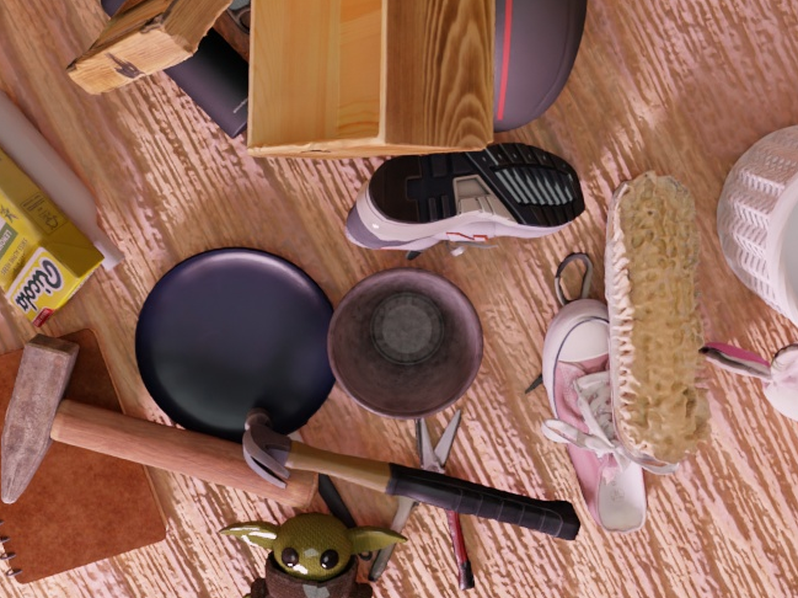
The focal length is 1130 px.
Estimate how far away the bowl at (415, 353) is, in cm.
107.8
